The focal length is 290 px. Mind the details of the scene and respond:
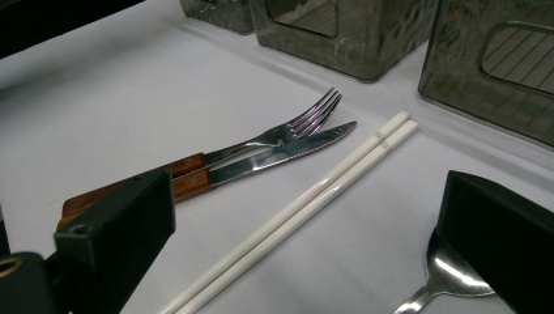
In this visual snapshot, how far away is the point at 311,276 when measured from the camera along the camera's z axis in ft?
0.45

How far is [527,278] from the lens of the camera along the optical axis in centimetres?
6.4

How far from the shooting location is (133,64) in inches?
13.39

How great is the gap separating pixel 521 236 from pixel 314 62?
225 millimetres

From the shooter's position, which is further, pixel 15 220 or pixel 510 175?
pixel 15 220

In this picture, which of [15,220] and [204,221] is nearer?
[204,221]

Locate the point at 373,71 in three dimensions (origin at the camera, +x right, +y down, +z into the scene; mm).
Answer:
(76, -68, 224)

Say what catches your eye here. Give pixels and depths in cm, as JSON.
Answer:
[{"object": "fork", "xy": [288, 131], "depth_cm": 20.5}, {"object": "white chopsticks", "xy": [307, 209], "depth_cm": 16.2}]

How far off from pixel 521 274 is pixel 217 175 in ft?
0.51

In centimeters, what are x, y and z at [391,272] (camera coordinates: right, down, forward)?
(5.4, 5.4, 13.3)

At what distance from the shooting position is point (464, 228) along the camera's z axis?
0.08m

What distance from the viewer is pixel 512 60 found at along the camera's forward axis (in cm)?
21.0

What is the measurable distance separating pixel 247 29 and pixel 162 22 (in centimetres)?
16.7

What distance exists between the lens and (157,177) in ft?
0.27

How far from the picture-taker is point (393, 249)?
0.459 feet

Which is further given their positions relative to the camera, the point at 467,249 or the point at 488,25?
the point at 488,25

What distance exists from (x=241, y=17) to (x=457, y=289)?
12.47 inches

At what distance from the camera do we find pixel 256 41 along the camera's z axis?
0.32m
